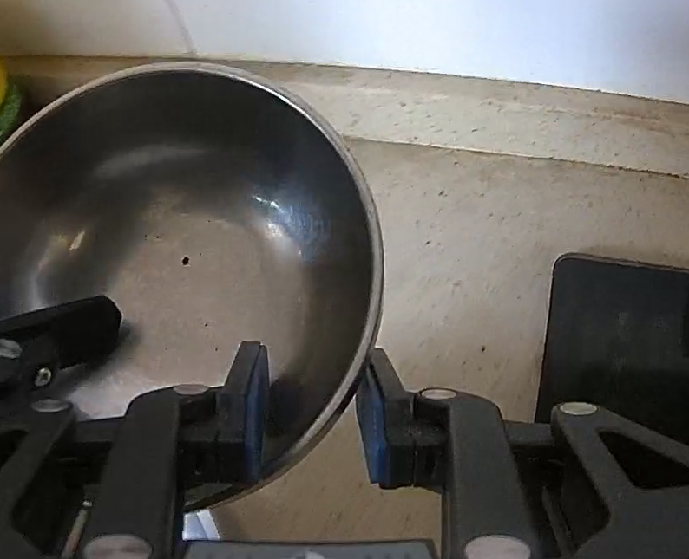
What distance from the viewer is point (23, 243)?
156mm

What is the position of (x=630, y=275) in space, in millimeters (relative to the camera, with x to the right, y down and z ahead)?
(139, 0, 297)

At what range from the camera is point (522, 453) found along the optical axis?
9.0 cm

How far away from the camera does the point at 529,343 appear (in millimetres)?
296

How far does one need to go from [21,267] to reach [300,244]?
7.3 centimetres

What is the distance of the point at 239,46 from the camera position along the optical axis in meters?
0.327

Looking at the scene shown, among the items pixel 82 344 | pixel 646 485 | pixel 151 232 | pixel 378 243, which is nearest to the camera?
pixel 646 485

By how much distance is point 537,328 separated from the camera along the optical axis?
299 millimetres

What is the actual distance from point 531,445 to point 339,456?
0.206 m

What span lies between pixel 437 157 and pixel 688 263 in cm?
14.6

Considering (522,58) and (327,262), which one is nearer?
(327,262)

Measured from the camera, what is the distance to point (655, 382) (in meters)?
0.274

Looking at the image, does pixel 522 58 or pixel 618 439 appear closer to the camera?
pixel 618 439

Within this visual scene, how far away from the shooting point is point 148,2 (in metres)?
0.307

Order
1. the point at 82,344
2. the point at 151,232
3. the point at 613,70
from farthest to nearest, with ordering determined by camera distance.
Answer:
the point at 613,70 > the point at 151,232 > the point at 82,344

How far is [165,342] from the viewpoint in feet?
0.535

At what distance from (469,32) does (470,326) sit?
0.137m

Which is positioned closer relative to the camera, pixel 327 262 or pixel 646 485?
pixel 646 485

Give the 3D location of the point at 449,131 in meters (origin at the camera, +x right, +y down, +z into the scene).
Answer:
(0.055, -0.076, 0.331)

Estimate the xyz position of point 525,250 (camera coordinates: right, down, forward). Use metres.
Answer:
(0.090, -0.013, 0.316)

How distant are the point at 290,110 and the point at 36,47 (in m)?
0.299

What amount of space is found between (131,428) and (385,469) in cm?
4.2

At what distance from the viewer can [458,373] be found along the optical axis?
29.5 cm
